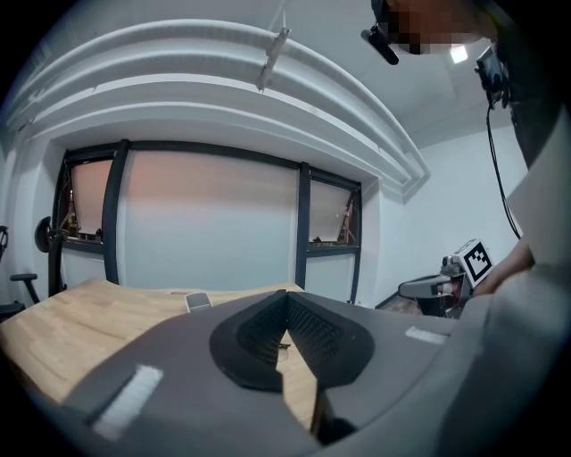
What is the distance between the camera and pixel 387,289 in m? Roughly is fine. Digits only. 1.6
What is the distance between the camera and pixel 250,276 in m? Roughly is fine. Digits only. 1.2
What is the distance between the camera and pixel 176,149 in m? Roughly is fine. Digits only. 0.9
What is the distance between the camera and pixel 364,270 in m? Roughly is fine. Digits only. 1.6
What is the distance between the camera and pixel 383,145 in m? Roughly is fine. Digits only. 1.1
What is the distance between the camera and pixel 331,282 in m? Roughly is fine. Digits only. 1.6
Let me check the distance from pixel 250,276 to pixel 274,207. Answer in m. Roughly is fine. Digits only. 0.7
